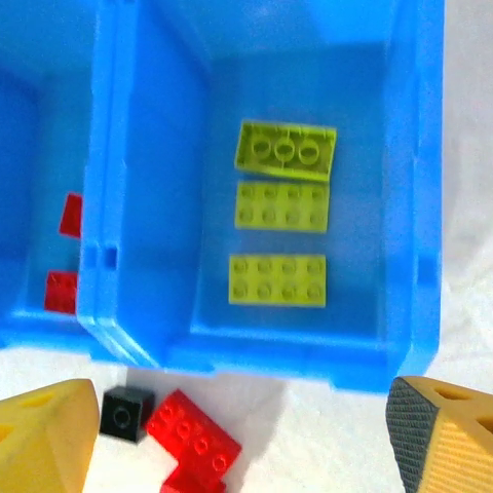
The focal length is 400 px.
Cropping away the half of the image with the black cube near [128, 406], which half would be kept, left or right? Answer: Right
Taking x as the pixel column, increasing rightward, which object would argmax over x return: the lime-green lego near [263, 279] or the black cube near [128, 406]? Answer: The lime-green lego
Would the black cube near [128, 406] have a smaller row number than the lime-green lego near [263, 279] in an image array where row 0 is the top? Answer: No
